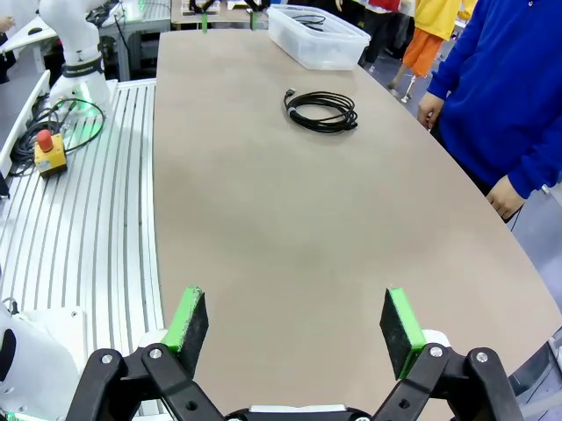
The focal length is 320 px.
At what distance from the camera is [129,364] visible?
0.295 feet

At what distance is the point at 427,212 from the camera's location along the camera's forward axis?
0.491 meters

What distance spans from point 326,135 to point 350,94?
224mm

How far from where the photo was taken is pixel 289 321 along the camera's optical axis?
34.0 cm

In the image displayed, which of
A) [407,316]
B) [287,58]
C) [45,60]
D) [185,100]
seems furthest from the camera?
[45,60]

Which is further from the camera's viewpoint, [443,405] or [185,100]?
[185,100]

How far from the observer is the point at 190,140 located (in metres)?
0.525

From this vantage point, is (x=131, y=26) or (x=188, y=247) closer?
(x=188, y=247)

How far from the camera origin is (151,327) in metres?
0.449

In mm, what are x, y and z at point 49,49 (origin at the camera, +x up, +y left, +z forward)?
(1244, 1730, 1657)

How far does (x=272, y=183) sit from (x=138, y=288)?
284 millimetres

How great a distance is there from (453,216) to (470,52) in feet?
1.860

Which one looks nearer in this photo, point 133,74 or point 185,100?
point 185,100

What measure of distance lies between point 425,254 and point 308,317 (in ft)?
0.679

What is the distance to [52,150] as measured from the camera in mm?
583

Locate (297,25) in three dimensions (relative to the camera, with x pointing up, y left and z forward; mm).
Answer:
(507, -38, 738)

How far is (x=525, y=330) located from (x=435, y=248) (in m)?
0.204

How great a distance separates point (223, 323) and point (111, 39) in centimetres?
235.4

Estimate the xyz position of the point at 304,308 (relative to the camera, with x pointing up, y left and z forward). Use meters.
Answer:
(-0.104, -0.024, 0.353)

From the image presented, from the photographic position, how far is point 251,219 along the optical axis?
0.429 meters

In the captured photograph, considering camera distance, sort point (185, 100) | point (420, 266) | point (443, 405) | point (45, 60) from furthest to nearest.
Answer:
point (45, 60) → point (185, 100) → point (420, 266) → point (443, 405)

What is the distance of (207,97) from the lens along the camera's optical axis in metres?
0.629

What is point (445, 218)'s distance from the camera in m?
0.488
